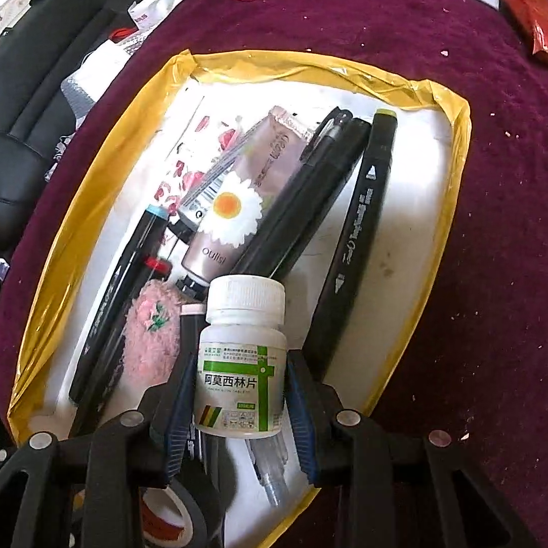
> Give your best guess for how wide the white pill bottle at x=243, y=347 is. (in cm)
Something like 3.1 centimetres.
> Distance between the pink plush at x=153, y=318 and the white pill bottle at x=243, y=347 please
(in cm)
It comes to 5.8 centimetres.
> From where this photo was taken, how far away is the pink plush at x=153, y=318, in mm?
144 millimetres from the camera.
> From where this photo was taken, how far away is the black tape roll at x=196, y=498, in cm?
That's 10.8 centimetres.
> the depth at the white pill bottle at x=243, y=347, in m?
The white pill bottle at x=243, y=347 sits about 0.104 metres away.
